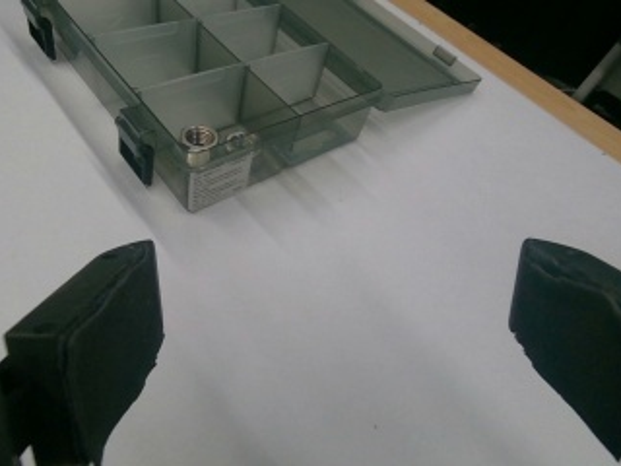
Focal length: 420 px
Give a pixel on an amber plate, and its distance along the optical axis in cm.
I can't find the amber plate in this picture.
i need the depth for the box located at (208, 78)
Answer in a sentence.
The camera depth at the box located at (208, 78) is 21.7 cm.
